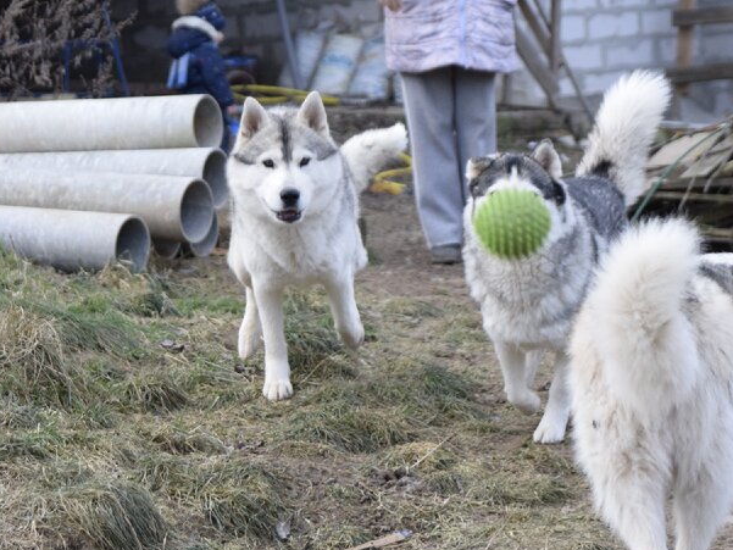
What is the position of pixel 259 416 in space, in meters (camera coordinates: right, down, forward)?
(-0.42, 0.55, 11.56)

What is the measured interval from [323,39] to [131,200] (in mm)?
11242

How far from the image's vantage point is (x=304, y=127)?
12345 mm

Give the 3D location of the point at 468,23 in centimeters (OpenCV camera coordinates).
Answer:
(57, -139, 1646)

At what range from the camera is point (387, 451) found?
36.2ft

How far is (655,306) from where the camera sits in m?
6.91

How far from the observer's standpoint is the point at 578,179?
12088mm

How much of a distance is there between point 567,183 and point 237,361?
1945 millimetres

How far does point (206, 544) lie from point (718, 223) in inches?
390

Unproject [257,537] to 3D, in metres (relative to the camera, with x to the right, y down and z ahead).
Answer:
(-0.34, 0.83, 9.39)

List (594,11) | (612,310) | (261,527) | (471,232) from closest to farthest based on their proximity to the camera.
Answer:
(612,310) → (261,527) → (471,232) → (594,11)

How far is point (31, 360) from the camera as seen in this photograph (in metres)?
11.4

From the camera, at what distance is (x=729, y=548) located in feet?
31.7

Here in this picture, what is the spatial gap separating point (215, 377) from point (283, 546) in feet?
9.80

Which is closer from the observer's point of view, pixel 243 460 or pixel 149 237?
pixel 243 460

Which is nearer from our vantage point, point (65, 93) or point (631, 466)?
point (631, 466)

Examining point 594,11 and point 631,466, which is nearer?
point 631,466

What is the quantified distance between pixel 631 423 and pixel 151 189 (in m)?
8.87

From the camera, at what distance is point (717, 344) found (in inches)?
290

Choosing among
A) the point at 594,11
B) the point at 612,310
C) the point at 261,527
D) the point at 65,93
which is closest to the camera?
the point at 612,310

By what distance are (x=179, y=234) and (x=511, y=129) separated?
920 centimetres

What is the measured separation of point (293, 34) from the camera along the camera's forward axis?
27552mm

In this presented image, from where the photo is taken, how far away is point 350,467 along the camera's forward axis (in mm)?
10744
